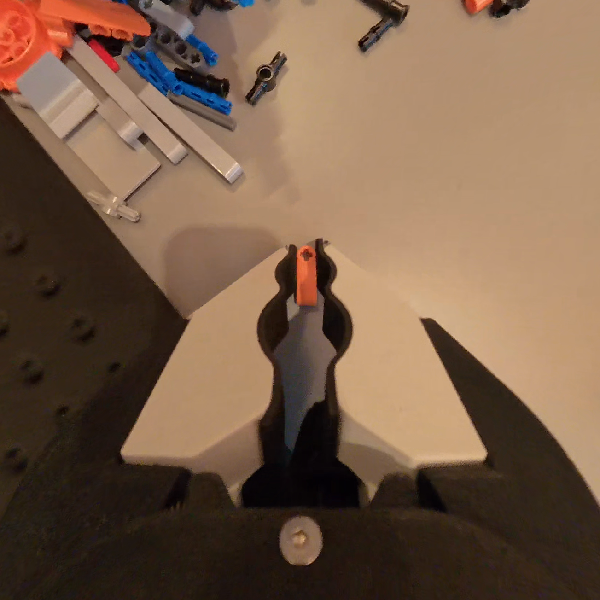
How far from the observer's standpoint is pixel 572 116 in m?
0.149

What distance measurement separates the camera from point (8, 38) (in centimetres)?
15.4

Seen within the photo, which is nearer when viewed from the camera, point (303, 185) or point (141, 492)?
point (141, 492)

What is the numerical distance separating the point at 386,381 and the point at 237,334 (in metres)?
0.036

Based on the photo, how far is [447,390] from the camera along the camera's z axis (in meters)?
0.076

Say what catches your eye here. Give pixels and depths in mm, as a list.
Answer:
- tabletop (461, 177): 152 mm

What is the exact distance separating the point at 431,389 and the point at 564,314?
0.108 m

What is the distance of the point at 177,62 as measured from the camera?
157mm

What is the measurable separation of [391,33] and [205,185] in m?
0.103

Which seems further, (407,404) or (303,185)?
(303,185)

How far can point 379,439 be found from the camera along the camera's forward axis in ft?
0.221

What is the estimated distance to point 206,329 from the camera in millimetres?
92

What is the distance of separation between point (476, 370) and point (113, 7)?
187 mm

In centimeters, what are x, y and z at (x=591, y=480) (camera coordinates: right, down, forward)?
(11.4, 7.0, 14.7)

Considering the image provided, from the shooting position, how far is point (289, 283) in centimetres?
12.2

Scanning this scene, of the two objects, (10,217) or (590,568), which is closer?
(590,568)

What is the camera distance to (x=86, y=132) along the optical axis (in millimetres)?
158

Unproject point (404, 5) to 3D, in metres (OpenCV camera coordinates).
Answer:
(0.043, -0.121, 0.147)
